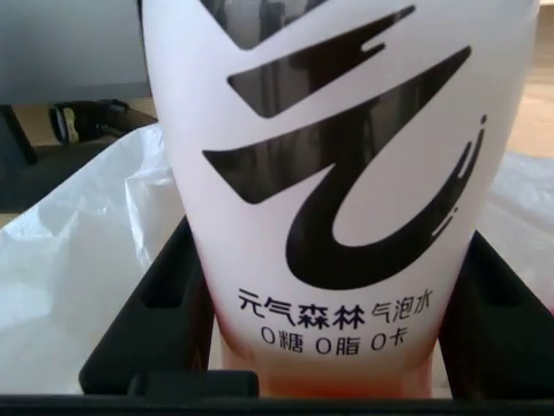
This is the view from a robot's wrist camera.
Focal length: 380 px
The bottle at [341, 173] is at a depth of 0.059 meters.
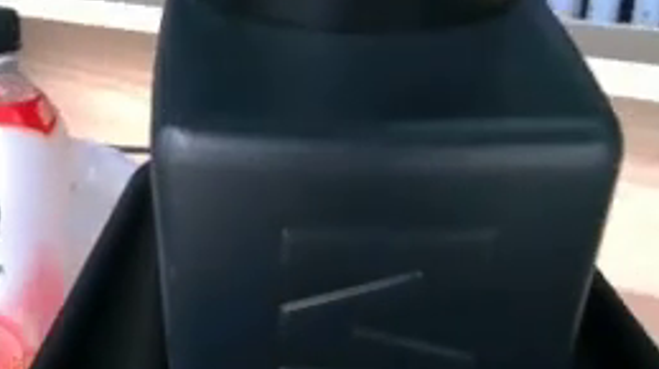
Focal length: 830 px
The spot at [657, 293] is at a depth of 0.585 meters.
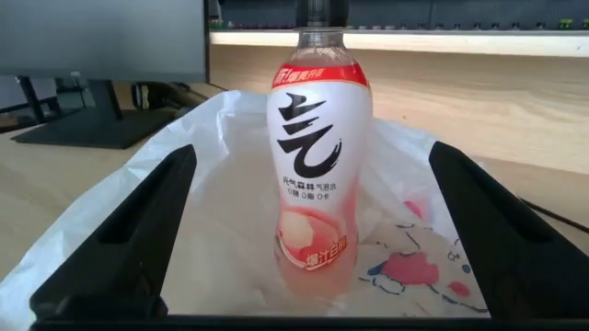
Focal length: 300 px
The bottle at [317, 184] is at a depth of 0.187 meters.
